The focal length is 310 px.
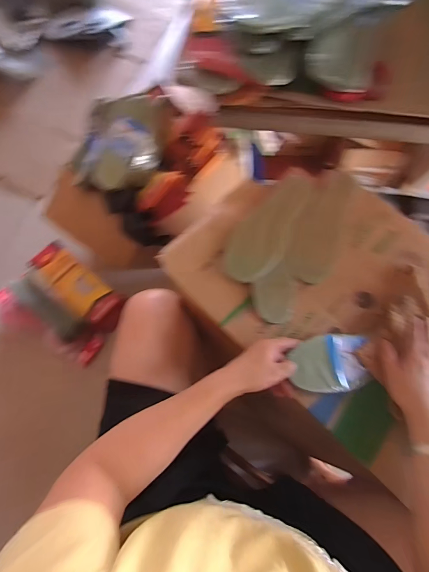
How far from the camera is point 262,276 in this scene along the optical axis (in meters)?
0.544

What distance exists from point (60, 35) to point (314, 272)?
1524 mm

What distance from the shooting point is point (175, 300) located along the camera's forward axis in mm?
580

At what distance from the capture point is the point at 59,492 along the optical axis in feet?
1.068

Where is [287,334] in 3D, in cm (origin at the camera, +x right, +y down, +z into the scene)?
(12.1, 8.1, 52.2)

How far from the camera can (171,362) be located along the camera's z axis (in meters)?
0.540

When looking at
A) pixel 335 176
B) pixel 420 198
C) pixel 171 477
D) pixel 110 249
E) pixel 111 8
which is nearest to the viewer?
pixel 171 477

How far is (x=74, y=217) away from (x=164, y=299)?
0.481 m

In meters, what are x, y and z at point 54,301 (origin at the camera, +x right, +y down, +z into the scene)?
(-0.439, 0.044, 0.864)

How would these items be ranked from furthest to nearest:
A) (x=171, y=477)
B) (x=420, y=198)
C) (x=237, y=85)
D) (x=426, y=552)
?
(x=420, y=198)
(x=171, y=477)
(x=426, y=552)
(x=237, y=85)

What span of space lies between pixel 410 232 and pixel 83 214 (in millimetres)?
802

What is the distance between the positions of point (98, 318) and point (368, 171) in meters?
0.991

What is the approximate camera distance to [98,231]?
91.0 centimetres

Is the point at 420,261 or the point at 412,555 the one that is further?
the point at 420,261

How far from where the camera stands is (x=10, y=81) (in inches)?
48.36

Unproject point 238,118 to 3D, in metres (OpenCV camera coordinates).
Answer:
(0.030, -0.211, 0.396)

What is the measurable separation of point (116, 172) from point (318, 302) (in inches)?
21.98

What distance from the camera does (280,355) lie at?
46.6 cm

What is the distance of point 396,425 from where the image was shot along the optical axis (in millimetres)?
462

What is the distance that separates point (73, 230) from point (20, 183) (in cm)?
43.7

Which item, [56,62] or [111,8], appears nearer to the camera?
[56,62]

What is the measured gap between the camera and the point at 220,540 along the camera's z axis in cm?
28.3

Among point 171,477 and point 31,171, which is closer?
point 171,477
